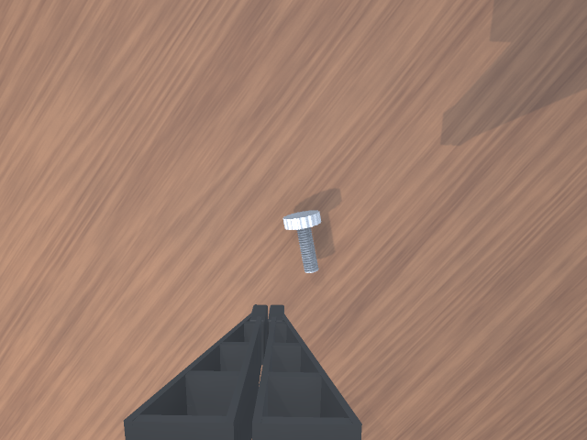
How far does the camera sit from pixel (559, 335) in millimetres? 280
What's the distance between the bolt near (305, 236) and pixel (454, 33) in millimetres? 184
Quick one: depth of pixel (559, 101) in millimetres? 246
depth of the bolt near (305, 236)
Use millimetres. 255
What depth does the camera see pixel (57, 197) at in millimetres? 279
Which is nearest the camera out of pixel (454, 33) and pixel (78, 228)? pixel (454, 33)
